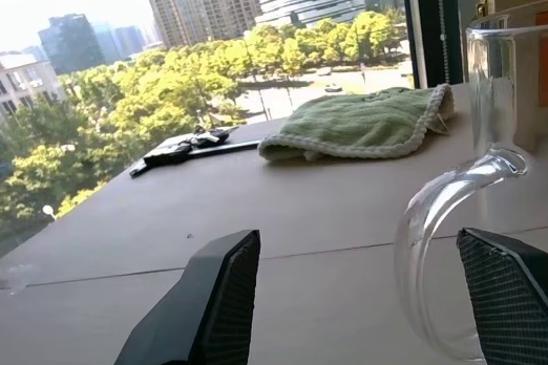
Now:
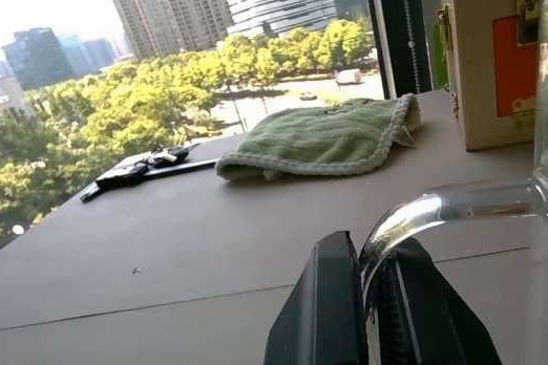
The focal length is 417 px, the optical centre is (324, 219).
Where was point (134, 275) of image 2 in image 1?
[189, 239]
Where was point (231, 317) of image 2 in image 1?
[288, 276]
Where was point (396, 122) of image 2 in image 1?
[431, 110]
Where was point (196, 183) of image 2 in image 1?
[238, 162]
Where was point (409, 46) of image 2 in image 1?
[441, 39]
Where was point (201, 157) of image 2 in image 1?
[240, 139]
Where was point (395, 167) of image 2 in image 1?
[428, 152]
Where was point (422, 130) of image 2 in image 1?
[455, 119]
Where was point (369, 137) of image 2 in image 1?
[405, 124]
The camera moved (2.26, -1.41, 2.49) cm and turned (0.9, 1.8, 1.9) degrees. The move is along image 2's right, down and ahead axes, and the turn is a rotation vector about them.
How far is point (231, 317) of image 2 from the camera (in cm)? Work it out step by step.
In image 1: (288, 276)
Lens distortion: small
Without the rotation = (288, 276) rotated by (-0.9, -1.8, -1.9) degrees = (277, 284)
Parallax in x = 277 - 231 = 46 px
Pixels from centre = 277 - 324 = -47 px
Depth = (focal length × move right - pixels from centre × move ahead) / parallax = (417 × 2.26 - (-47) × 2.49) / 46 = (942.42 - (-117.03)) / 46 = 1059.45 / 46 = 23.0 cm
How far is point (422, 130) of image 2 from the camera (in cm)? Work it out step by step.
In image 1: (455, 119)
Lens distortion: small
Without the rotation = (455, 119) rotated by (-0.9, -1.8, -1.9) degrees = (437, 123)
Parallax in x = 437 - 422 = 15 px
Pixels from centre = 437 - 324 = 113 px
Depth = (focal length × move right - pixels from centre × move ahead) / parallax = (417 × 2.26 - 113 × 2.49) / 15 = (942.42 - 281.37) / 15 = 661.05 / 15 = 44.1 cm
